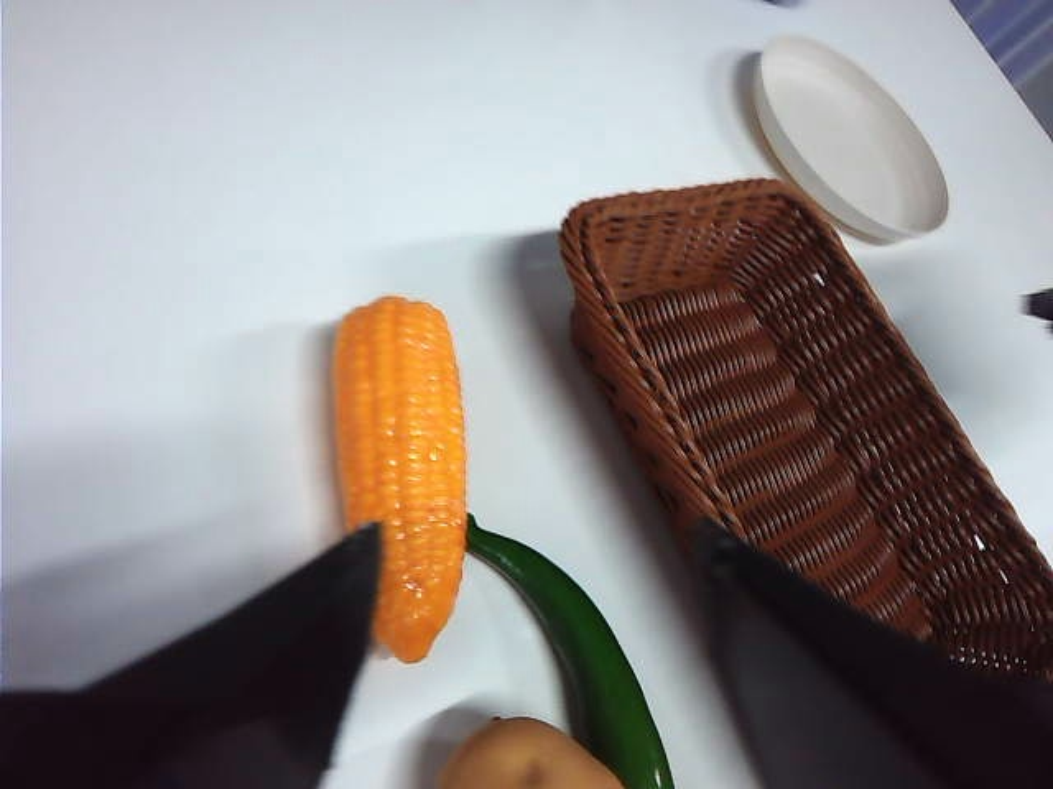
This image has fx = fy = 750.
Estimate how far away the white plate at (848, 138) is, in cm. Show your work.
Physical size ≈ 20.1 cm
Edges: (753, 61), (937, 227)
Size in pixels = √((937 - 753)² + (227 - 61)²) = 248 px
Distance = focal length × physical size / size in pixels = 750 × 20.1 / 248 = 60.8 cm
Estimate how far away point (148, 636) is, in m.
0.249
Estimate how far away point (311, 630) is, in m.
0.099
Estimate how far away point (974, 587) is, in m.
0.380
